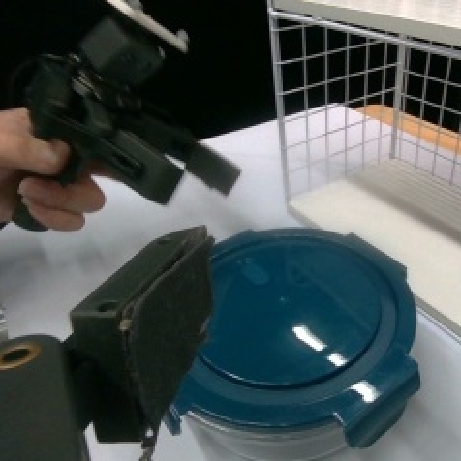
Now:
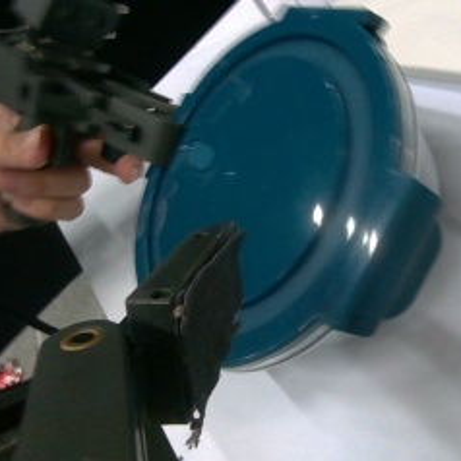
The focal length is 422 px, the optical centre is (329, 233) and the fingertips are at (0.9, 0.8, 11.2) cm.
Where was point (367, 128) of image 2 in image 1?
[391, 325]
